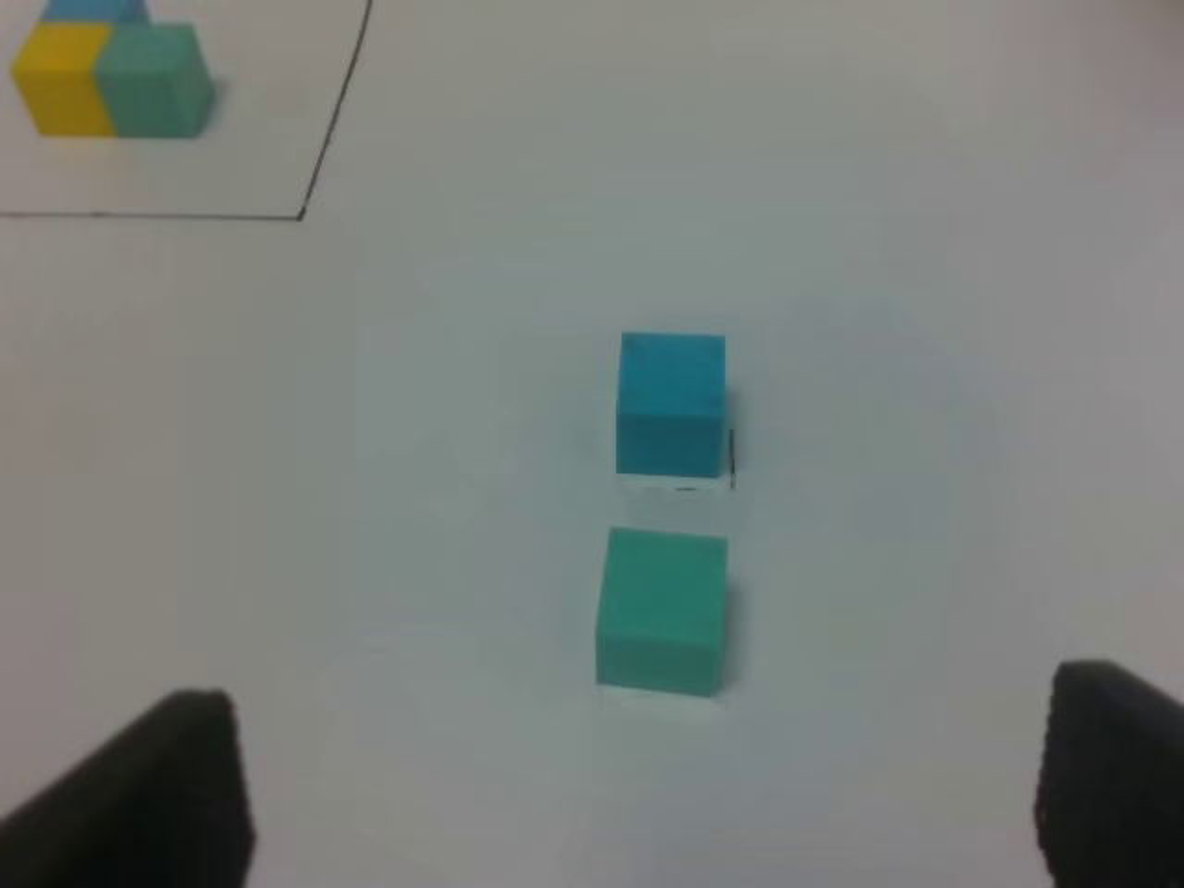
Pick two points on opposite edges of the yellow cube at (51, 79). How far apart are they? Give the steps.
Real size ~ 4.0 cm
Opposite edges: (15, 81), (95, 78)
Apparent size = sqrt((95 - 15)**2 + (81 - 78)**2) = 80 px
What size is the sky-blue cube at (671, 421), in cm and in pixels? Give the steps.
Real size ~ 5.4 cm
Opposite edges: (671, 335), (671, 474)
Apparent size = 474 - 335 = 139 px
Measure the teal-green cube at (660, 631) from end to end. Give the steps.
Real size ~ 5.2 cm
Opposite edges: (655, 690), (670, 535)
Apparent size = sqrt((670 - 655)**2 + (690 - 535)**2) = 156 px
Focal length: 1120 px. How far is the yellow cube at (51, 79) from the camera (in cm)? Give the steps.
Distance from the camera = focal length * real size / apparent size = 1120 * 4.0 / 80 = 56.0 cm
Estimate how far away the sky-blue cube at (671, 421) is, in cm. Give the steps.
Distance from the camera = focal length * real size / apparent size = 1120 * 5.4 / 139 = 43.5 cm
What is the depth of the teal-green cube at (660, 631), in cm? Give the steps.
Distance from the camera = focal length * real size / apparent size = 1120 * 5.2 / 156 = 37.3 cm
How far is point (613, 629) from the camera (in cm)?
36.3
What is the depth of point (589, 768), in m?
0.368
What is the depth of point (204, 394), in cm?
46.8
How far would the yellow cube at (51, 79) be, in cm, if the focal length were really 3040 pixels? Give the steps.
Distance from the camera = focal length * real size / apparent size = 3040 * 4.0 / 80 = 152.0 cm
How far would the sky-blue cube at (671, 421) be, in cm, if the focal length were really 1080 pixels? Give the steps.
Distance from the camera = focal length * real size / apparent size = 1080 * 5.4 / 139 = 42.0 cm
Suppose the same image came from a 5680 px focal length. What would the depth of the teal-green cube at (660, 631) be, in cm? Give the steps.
Distance from the camera = focal length * real size / apparent size = 5680 * 5.2 / 156 = 189.3 cm
